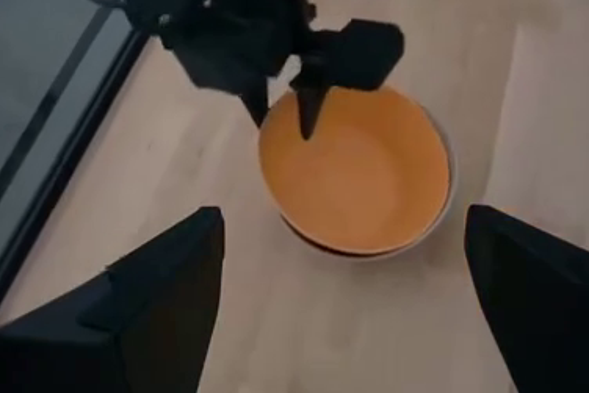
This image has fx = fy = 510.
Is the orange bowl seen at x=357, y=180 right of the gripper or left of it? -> Right.
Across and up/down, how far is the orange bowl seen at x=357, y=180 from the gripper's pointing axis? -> Right: 3.8 cm; down: 13.8 cm.
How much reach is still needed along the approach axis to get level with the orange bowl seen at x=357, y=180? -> 33.5 cm.
